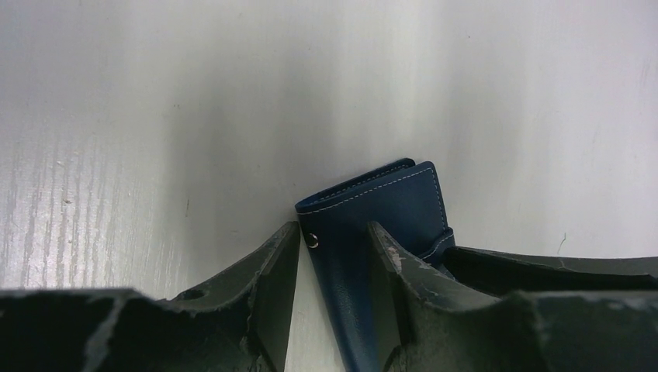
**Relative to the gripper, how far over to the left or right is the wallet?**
right 0.030m

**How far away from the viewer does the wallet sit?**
approx. 0.163m

